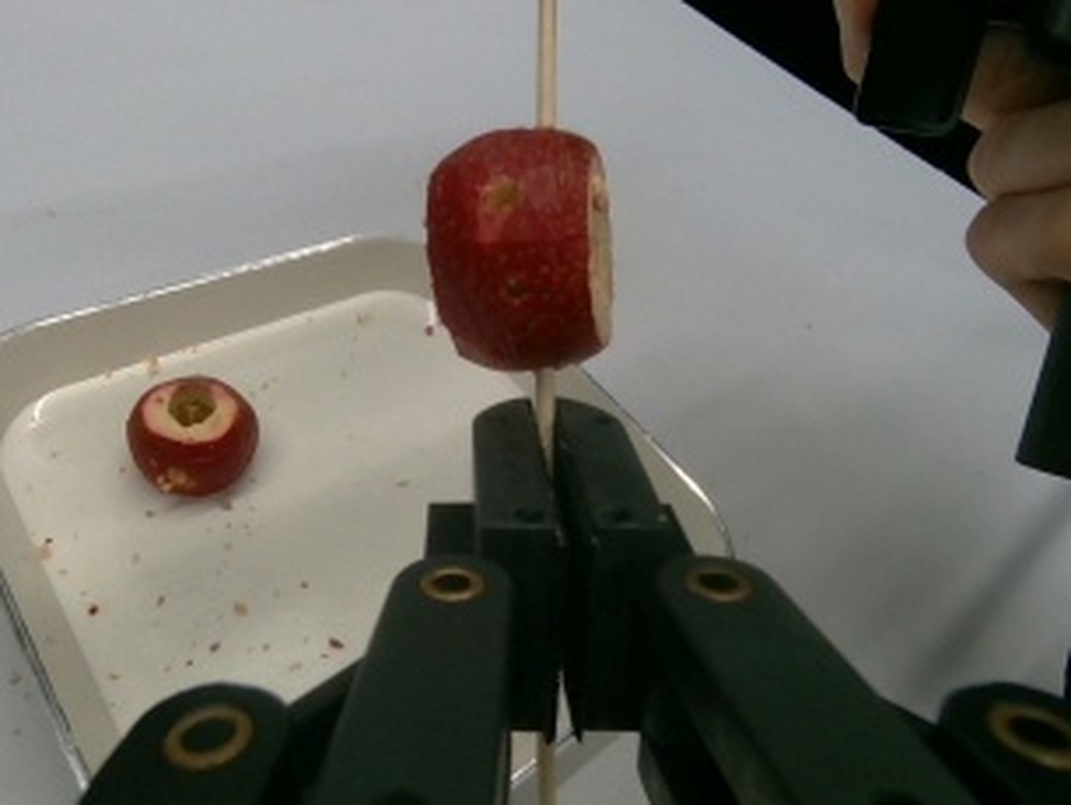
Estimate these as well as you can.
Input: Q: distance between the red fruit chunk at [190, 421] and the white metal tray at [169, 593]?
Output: 1.6 inches.
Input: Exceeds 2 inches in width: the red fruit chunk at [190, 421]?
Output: No.
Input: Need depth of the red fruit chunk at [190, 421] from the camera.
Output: 7.1 inches.
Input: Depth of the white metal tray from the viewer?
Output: 6.5 inches.
